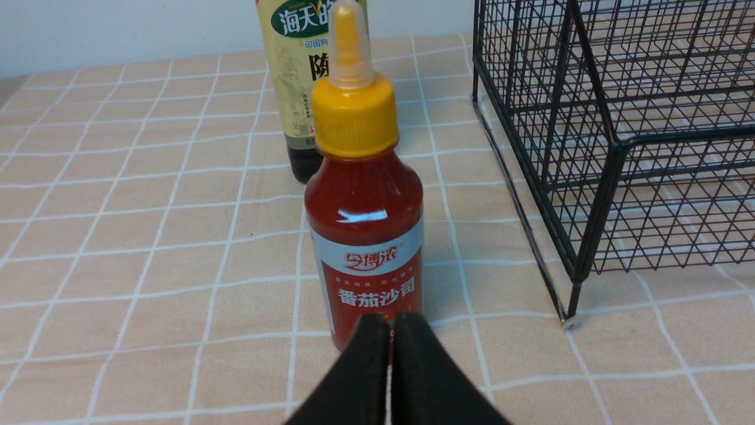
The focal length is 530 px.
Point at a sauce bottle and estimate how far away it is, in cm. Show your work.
Position in the image: (365, 225)
Edges: (307, 183), (404, 163)
Apparent span = sqrt((404 - 307)**2 + (183 - 163)**2) = 99 px
True span ~ 3.9 cm
Depth = focal length * true span / apparent span = 530 * 3.9 / 99 = 20.9 cm
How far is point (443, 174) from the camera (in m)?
0.386
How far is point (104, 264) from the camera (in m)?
0.333
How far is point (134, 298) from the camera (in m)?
0.311
